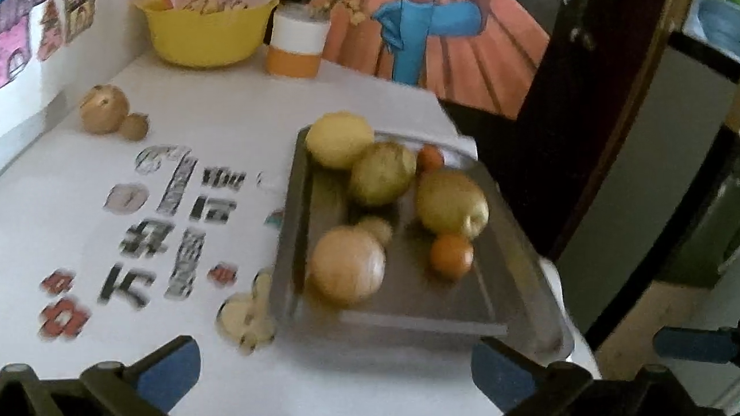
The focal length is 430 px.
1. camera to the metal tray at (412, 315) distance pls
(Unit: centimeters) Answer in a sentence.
Relative to the camera, the metal tray at (412, 315) sits at a depth of 27.5 centimeters.
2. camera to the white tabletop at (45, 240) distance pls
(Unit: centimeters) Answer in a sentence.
Relative to the camera, the white tabletop at (45, 240) sits at a depth of 24.6 centimeters.
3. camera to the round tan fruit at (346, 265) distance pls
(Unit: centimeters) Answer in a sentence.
Relative to the camera, the round tan fruit at (346, 265) sits at a depth of 25.7 centimeters.
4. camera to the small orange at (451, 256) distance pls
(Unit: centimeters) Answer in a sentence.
Relative to the camera, the small orange at (451, 256) sits at a depth of 30.1 centimeters.
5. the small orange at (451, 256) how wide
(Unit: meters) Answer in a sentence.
For the small orange at (451, 256), the width is 0.033 meters.
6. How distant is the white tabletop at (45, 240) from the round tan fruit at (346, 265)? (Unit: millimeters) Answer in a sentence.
The distance separating the round tan fruit at (346, 265) and the white tabletop at (45, 240) is roughly 209 millimeters.
